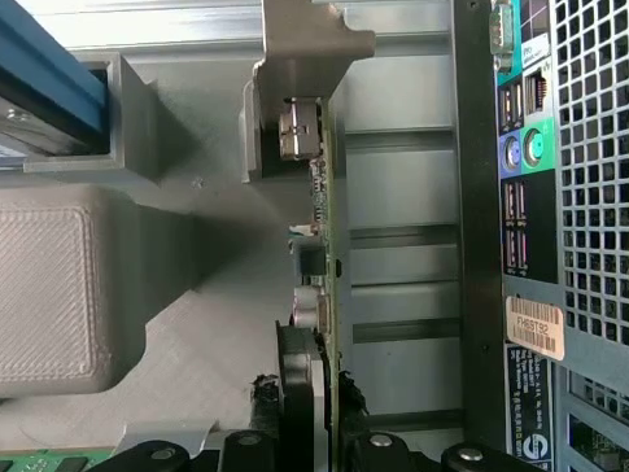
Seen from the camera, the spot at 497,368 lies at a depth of 205 millimeters.
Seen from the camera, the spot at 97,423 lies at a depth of 201 millimeters.
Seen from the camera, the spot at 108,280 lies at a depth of 73 millimeters.
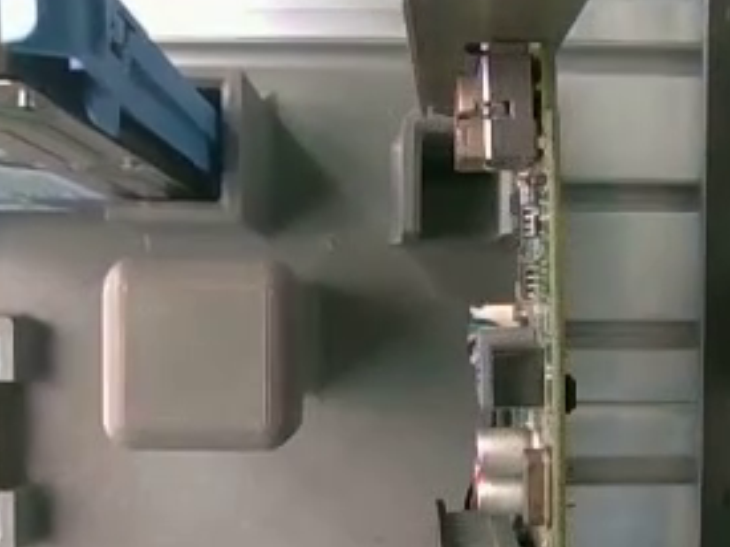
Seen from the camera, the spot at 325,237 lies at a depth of 303 millimeters.
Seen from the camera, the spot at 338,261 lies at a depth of 302 millimeters.
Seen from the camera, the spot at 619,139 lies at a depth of 303 millimeters.
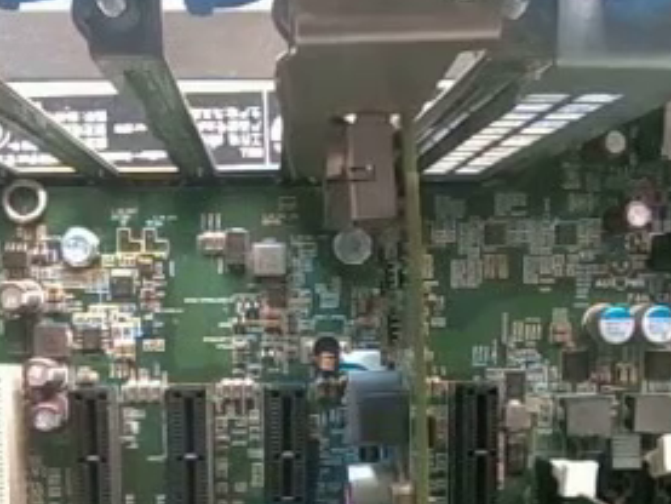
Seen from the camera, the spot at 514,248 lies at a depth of 212 millimeters.
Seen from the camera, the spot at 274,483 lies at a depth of 201 millimeters.
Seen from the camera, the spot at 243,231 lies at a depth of 207 millimeters.
